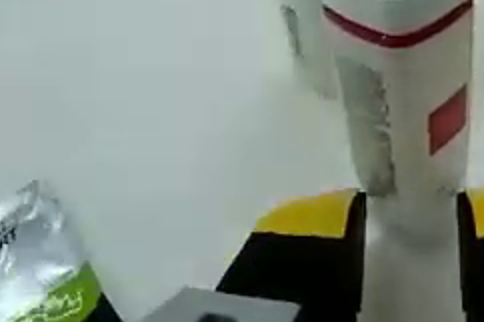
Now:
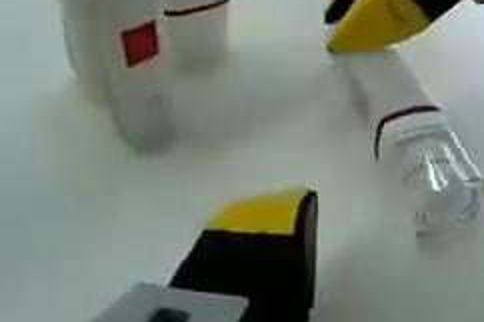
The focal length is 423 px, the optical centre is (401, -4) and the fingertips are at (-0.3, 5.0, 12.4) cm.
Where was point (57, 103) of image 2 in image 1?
[276, 94]
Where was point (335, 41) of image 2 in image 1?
out of view
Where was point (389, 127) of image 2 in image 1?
out of view
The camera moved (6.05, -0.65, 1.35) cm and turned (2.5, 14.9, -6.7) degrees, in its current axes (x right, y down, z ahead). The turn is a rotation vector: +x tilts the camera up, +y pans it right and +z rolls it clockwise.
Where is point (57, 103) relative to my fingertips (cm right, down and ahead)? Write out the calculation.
In image 1: (276, 94)
Lens distortion: too large to triangulate
Depth by eye ≈ 15.4 cm
Right of the camera ≈ -17.2 cm
Down from the camera ≈ 5.3 cm
Offset = (right, down, depth) - fingertips = (-17.2, 5.3, 15.4) - (-0.3, 5.0, 12.4) = (-16.9, 0.3, 3.0) cm
Is that point where the fingertips would close? no
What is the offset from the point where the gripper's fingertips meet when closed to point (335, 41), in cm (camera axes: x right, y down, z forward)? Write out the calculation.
In image 1: out of view, so can't triangulate
Depth by eye ≈ 19.0 cm
Right of the camera = (x - centre x) × depth / focal length = (335 - 401) × 19.0 / 423 = -3.0 cm
Down from the camera = (y - centre y) × depth / focal length = (41 - (-4)) × 19.0 / 423 = 2.0 cm
Offset = (right, down, depth) - fingertips = (-3.0, 2.0, 19.0) - (-0.3, 5.0, 12.4) = (-2.7, -3.0, 6.6) cm
Is that point where the fingertips would close? no
